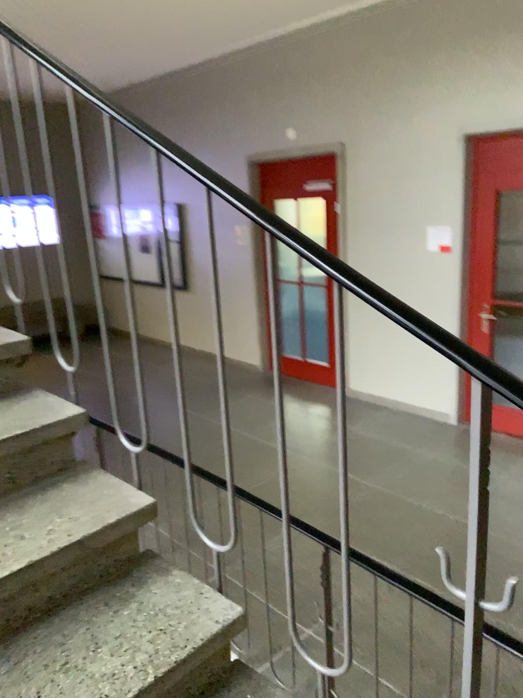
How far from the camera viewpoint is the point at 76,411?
5.11 feet

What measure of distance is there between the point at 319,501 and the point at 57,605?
296 centimetres

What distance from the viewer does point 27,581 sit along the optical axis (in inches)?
48.0

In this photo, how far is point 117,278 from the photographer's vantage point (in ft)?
4.49

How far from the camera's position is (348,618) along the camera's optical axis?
2475mm

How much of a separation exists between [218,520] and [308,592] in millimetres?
694

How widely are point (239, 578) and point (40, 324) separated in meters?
1.43

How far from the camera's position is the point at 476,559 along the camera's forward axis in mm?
915

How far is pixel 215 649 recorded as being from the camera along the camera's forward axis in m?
1.20

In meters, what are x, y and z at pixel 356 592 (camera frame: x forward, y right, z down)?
(2.91, 0.48, 1.25)

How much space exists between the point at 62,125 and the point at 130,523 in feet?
3.20

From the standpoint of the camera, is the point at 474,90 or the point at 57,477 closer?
the point at 57,477

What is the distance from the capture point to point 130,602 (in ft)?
4.18

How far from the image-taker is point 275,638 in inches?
105

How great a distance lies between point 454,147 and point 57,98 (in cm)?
390

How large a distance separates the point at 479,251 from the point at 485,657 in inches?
143

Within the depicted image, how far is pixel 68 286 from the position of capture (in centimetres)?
160

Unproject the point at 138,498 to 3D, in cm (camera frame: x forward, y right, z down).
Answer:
(138, -29, 37)

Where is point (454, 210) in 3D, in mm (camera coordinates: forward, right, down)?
(4742, 1586, -1070)
